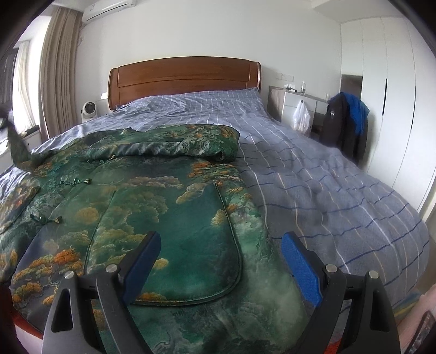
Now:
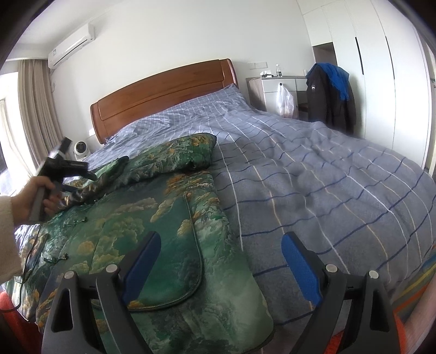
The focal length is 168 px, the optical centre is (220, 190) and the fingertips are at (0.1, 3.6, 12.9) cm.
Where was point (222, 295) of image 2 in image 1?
[266, 294]
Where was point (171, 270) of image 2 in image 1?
[204, 262]
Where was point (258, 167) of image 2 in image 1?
[281, 175]
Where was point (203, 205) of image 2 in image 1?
[239, 198]
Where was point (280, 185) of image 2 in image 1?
[303, 197]
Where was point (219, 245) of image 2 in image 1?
[261, 243]
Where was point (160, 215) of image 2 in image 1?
[188, 198]
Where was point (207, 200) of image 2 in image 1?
[243, 194]
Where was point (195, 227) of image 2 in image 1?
[231, 220]
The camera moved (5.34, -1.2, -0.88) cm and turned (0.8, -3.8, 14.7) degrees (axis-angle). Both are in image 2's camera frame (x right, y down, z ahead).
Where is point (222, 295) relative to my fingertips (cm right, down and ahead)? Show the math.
Same point in image 1: (266, 294)
Lens distortion: too large to triangulate
Estimated depth ~ 10.3 cm
Right of the camera ~ 0.1 cm
Down from the camera ~ 7.4 cm
Offset = (right, down, depth) - fingertips = (0.1, 7.4, 10.3) - (0.1, 3.6, 12.9) = (0.0, 3.8, -2.6) cm
Is that point where the fingertips would close? no
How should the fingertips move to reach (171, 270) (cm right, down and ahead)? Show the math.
Same point in image 1: (204, 262)
Lens distortion: too large to triangulate
Estimated depth ~ 13.0 cm
Right of the camera ~ -4.3 cm
Down from the camera ~ 6.9 cm
Offset = (right, down, depth) - fingertips = (-4.3, 6.9, 13.0) - (0.1, 3.6, 12.9) = (-4.4, 3.3, 0.1) cm
Is that point where the fingertips would close? no
